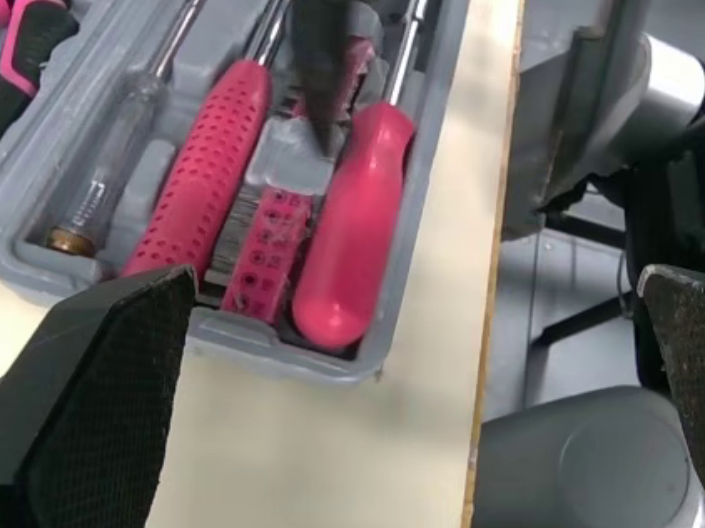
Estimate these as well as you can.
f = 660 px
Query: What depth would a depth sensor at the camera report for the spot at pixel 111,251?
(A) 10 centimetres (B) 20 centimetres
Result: (B) 20 centimetres
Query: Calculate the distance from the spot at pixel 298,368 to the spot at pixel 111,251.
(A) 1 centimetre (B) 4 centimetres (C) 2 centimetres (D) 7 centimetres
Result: (D) 7 centimetres
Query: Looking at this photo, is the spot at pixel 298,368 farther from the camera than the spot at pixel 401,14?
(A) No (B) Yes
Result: (A) No
